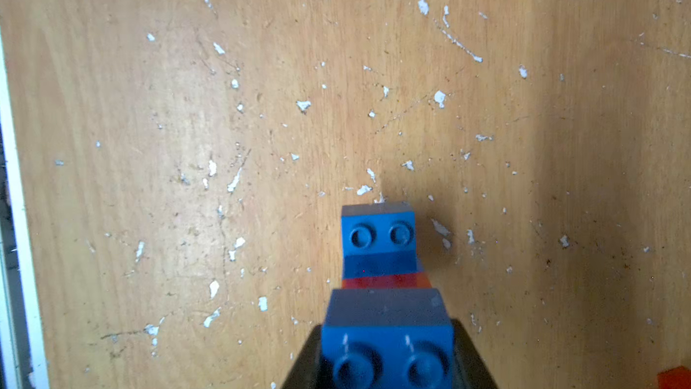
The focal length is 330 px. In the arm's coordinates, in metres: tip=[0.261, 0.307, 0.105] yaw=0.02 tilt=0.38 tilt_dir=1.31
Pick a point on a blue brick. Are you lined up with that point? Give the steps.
Blue brick: pixel (377, 228)
Going straight down, the gripper lands at: (377, 341)
Gap right in the image ≈ 0.004 m
Gap up in the image ≈ 0.019 m
Image right, in the arm's axes = (cos(yaw), sin(yaw)) = (cos(0.02), sin(0.02)) = (1.000, 0.020)
Image up, in the arm's axes = (-sin(yaw), cos(yaw)) = (-0.020, 1.000)
Move = gap right · image right + gap up · image up = 0.004 · (1.000, 0.020) + 0.019 · (-0.020, 1.000) = (0.004, 0.019) m
Target = tip + move = (0.261, 0.307) + (0.004, 0.019) = (0.265, 0.326) m
Length of the move = √(0.004² + 0.019²) = 0.019 m
Lined up (within 0.02 m)? 0.019 < 0.02, so yes
